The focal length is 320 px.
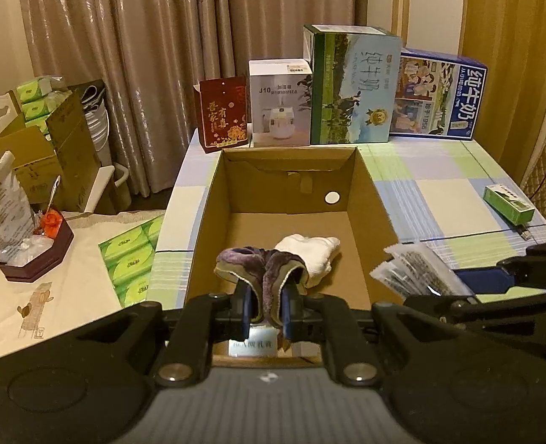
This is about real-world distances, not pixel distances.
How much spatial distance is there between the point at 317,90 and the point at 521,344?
0.648 m

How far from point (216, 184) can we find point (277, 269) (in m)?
0.306

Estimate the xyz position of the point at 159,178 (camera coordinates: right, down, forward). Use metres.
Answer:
(-0.673, -0.251, 1.782)

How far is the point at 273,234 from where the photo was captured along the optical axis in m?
0.516

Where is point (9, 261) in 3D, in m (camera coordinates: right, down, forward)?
(-0.821, 0.139, 0.726)

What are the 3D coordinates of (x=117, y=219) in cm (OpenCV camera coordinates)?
(-50.8, -0.4, 94.2)

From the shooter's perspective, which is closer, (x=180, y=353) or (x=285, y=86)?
(x=180, y=353)

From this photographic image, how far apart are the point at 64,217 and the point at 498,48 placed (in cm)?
155.8

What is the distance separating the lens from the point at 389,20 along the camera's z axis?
41.56 inches

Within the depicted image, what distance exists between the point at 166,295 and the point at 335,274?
246 millimetres

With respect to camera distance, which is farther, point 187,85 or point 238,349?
point 187,85

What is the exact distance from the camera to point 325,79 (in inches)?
24.55

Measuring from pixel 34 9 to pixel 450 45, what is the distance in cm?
196.7

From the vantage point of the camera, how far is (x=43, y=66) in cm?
126.7

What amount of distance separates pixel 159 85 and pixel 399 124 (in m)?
1.273

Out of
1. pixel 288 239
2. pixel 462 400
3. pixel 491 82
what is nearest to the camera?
pixel 462 400

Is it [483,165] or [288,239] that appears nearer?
[288,239]

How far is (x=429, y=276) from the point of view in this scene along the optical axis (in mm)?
188

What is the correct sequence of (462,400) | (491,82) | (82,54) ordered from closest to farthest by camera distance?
(462,400), (491,82), (82,54)

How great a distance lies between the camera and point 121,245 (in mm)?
743

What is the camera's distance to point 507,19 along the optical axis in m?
0.597

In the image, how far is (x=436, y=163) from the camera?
67.6cm

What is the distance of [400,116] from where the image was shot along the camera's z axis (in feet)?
2.408
